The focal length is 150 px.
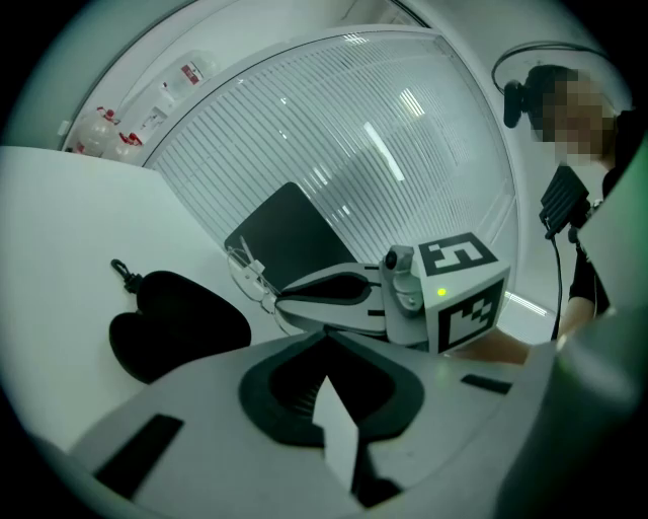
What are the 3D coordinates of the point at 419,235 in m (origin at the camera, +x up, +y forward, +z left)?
(0.088, 0.515, -0.365)

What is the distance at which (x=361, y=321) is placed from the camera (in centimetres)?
10.9

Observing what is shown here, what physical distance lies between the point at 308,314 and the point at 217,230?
1.201 feet

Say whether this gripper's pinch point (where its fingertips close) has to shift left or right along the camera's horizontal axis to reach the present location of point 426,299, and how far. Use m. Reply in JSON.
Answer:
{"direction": "right", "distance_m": 0.052}

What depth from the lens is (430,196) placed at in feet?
1.57

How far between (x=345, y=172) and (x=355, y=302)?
38.8cm

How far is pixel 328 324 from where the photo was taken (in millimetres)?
113

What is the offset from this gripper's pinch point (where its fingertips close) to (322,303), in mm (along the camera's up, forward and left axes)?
(15, 19, 8)

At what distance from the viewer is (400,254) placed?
122 millimetres

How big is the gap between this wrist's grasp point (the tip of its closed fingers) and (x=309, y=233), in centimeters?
28.0

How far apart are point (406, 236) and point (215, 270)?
57.1 centimetres

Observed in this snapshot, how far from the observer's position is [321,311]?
122 millimetres

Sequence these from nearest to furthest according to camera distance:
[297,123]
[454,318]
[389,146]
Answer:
[454,318], [297,123], [389,146]

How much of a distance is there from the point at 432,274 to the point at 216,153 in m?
0.48

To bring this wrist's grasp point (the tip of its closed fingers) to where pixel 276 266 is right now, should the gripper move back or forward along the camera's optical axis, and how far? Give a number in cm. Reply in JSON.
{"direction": "forward", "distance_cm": 26.0}

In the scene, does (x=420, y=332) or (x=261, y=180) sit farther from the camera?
(x=261, y=180)

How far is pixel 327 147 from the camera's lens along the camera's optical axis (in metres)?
0.36

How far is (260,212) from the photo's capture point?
324mm

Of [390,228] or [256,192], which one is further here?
[390,228]

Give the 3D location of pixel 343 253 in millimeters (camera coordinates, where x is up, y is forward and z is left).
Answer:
(13, 397, -56)

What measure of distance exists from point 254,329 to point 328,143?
0.48 meters

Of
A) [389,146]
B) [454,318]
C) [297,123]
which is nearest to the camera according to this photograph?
[454,318]

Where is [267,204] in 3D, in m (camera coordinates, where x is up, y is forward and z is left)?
(0.123, 0.322, 0.122)

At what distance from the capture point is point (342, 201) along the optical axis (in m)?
0.42

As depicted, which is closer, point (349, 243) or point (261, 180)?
point (261, 180)

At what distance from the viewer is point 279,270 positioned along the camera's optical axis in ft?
1.23

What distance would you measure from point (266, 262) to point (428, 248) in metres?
0.34
